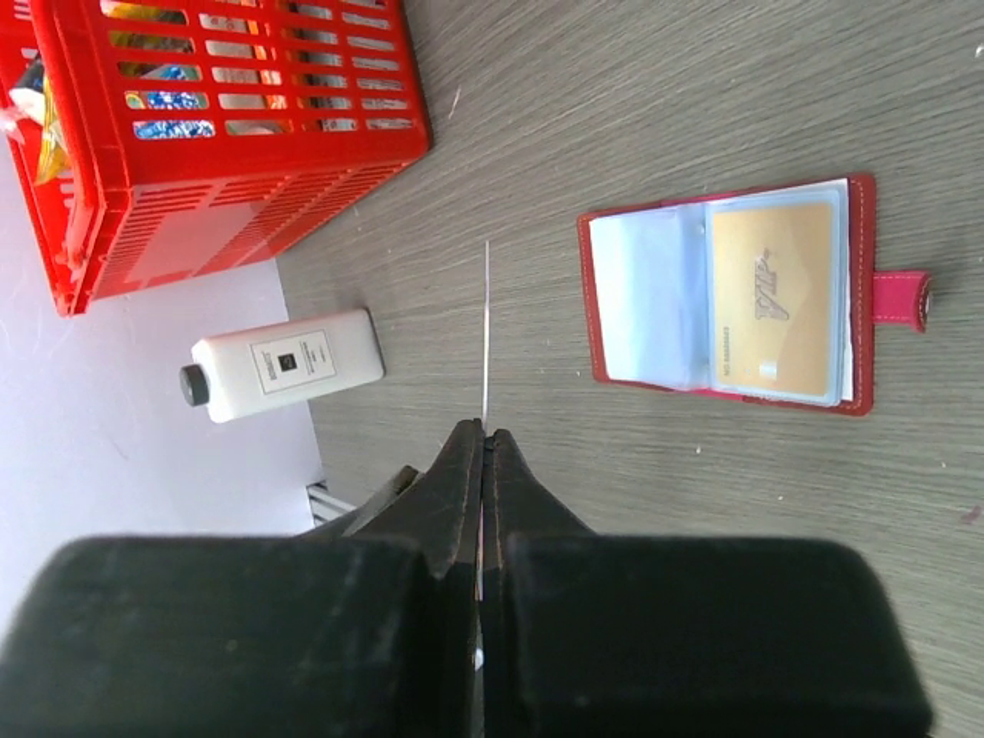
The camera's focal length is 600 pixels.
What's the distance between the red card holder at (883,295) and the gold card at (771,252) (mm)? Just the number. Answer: 49
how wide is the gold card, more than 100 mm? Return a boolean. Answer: False
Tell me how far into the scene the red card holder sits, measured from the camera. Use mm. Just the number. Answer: 246
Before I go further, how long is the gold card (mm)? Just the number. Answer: 85
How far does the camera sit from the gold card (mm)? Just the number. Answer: 272
